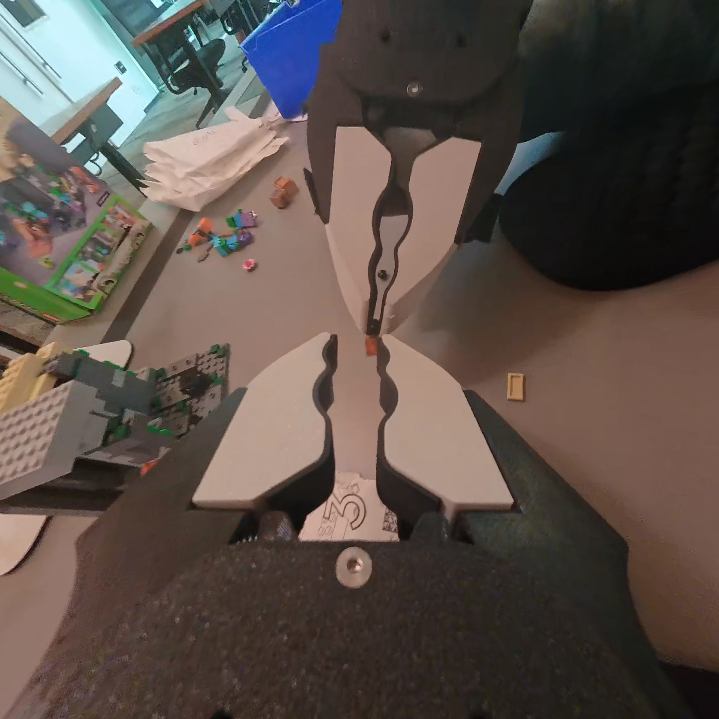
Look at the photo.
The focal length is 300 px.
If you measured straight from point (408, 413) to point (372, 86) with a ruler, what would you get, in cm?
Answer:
13.6 centimeters
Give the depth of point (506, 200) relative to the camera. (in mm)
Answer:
226 millimeters
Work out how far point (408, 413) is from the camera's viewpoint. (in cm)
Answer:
8.5 centimeters
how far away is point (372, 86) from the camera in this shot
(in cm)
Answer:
12.6 centimeters
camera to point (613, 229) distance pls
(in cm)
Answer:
17.9 centimeters
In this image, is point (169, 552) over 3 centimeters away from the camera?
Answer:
yes
